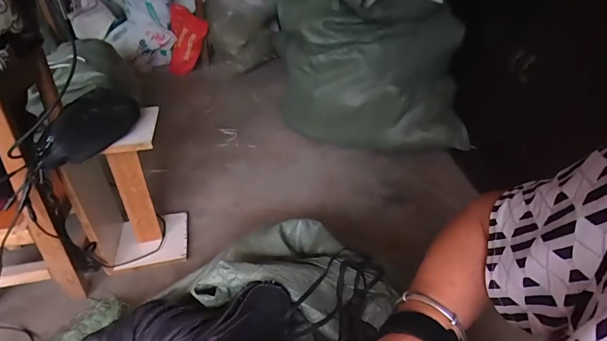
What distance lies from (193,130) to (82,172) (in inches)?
28.76

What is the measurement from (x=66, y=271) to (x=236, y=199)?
1.913 feet

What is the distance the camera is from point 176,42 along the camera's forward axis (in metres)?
2.547

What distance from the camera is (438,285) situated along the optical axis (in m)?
0.298

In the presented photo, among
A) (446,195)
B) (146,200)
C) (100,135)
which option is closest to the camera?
(100,135)

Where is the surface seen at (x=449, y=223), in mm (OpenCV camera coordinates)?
(582, 211, 1362)

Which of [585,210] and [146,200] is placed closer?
[585,210]

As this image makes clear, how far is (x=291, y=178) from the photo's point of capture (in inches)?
55.87

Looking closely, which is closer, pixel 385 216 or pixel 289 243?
pixel 289 243

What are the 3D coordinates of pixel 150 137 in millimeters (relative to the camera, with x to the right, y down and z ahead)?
(-355, -77, 794)

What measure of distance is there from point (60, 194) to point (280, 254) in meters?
0.519

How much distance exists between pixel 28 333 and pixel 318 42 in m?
1.329

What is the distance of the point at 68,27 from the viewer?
2.237 m

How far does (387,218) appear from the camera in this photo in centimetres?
138.5

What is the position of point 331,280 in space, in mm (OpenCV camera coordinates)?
(55, 218, 678)

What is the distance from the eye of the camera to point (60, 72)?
1.673 meters

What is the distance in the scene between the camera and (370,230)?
1.394m

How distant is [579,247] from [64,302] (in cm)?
110.3

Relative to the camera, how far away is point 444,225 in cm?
135.1

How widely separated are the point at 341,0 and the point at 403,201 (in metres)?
0.832

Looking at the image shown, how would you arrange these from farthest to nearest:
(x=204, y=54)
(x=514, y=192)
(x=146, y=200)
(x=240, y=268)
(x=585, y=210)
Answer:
(x=204, y=54) > (x=146, y=200) > (x=240, y=268) > (x=514, y=192) > (x=585, y=210)

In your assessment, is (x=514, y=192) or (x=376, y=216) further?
(x=376, y=216)

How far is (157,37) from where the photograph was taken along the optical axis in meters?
2.493
